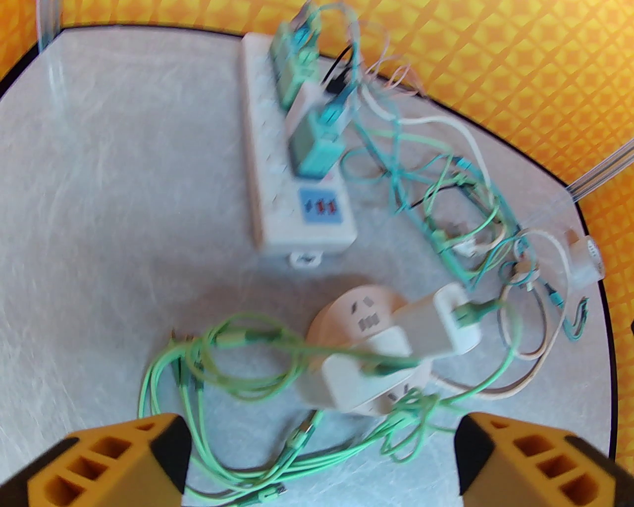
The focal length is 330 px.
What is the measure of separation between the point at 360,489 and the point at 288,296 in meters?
0.171

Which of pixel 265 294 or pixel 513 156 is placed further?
pixel 513 156

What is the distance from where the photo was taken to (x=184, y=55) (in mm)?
326

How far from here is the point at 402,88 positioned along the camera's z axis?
457 mm

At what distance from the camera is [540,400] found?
0.323 metres

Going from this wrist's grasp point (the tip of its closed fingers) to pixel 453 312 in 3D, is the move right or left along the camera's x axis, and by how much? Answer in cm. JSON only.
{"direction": "right", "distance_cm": 9.4}

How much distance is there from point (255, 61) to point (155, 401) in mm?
347

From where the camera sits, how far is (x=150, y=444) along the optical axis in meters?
0.066

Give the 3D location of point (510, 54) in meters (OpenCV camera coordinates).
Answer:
(0.324, -0.348, 0.378)

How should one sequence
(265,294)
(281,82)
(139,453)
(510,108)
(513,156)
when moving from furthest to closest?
(513,156) > (510,108) > (281,82) > (265,294) > (139,453)

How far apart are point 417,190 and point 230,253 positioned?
0.750 feet

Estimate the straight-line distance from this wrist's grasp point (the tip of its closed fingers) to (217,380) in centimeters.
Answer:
12.7

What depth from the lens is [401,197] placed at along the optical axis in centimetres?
33.7

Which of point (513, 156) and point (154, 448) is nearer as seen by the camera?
point (154, 448)

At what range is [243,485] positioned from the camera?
0.190 m

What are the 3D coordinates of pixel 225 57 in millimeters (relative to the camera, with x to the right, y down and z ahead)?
(-112, -265, 347)

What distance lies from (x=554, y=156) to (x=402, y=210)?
548 millimetres

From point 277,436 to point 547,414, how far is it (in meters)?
0.362

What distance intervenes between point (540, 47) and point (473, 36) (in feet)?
0.440

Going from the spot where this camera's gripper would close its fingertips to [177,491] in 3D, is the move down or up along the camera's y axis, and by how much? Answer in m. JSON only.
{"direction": "down", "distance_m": 0.021}

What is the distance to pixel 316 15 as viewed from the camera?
0.794 feet

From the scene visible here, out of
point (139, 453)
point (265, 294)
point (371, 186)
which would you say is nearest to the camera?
point (139, 453)

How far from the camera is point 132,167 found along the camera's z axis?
251 millimetres

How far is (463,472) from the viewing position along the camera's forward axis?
77 mm

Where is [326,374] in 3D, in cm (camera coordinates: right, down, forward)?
(0.7, 5.4, 16.1)

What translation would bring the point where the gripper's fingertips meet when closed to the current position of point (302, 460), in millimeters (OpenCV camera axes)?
(-3, 96, 118)
